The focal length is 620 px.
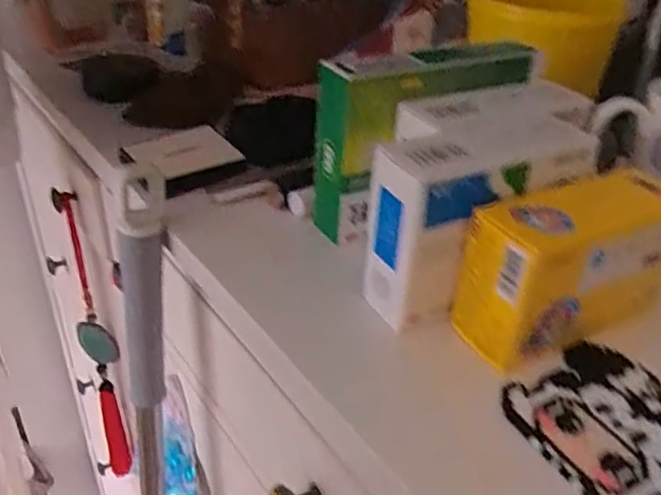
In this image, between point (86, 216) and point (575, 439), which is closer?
point (575, 439)

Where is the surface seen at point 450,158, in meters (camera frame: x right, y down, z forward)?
(0.059, -0.044, 0.306)

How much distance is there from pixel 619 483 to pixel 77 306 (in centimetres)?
92.8

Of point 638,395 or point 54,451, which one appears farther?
point 54,451

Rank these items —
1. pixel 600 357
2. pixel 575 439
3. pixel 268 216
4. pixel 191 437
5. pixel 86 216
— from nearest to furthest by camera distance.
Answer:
pixel 575 439, pixel 600 357, pixel 268 216, pixel 191 437, pixel 86 216

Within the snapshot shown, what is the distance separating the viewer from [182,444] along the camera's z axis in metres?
0.62

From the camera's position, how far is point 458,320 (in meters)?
0.34

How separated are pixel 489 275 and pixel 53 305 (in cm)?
91.8

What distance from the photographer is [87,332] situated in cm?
80.1

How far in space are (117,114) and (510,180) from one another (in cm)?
40.6

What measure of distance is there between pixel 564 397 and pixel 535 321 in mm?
39

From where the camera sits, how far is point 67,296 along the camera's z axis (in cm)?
100.5

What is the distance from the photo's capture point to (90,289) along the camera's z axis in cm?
74.8

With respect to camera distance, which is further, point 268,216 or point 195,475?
point 195,475

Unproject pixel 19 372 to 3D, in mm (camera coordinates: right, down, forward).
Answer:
(-623, 251, 1245)

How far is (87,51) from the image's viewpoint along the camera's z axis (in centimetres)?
72.1

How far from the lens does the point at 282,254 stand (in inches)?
18.01

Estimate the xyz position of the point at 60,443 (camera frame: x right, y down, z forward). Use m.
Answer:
(-0.605, 0.441, 1.392)

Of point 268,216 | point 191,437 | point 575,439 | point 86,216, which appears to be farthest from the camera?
point 86,216

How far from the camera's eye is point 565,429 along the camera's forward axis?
0.954 ft

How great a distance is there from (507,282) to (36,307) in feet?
3.24

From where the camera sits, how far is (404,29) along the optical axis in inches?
23.37

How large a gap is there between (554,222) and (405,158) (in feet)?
0.26
